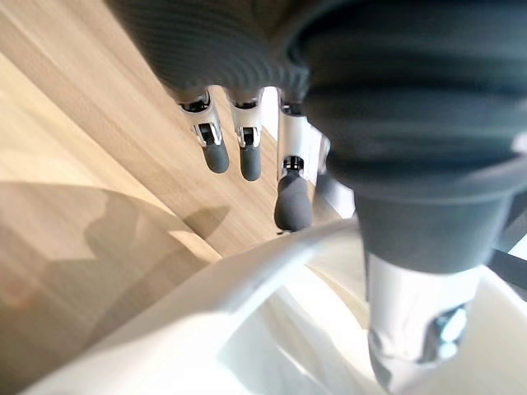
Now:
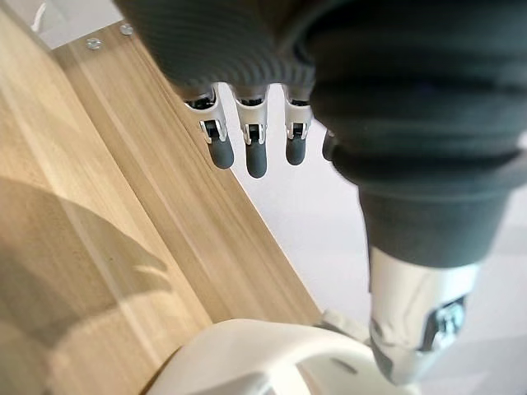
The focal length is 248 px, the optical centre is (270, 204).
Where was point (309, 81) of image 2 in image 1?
on the gripper
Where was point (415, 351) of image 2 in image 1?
on the gripper
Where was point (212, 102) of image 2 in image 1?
on the gripper
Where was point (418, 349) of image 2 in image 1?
on the gripper
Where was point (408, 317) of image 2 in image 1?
on the gripper
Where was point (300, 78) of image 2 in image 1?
on the gripper
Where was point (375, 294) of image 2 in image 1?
on the gripper
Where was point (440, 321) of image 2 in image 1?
on the gripper
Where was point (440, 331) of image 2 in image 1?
on the gripper
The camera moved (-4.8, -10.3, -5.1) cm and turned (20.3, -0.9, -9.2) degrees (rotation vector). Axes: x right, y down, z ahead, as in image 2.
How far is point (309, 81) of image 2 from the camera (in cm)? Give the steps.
Match in image 1: it moves with the camera, so can't triangulate
Depth by eye ≈ 7.3 cm
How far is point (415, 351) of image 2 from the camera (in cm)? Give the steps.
Match in image 1: it moves with the camera, so can't triangulate
Depth by eye ≈ 6.7 cm
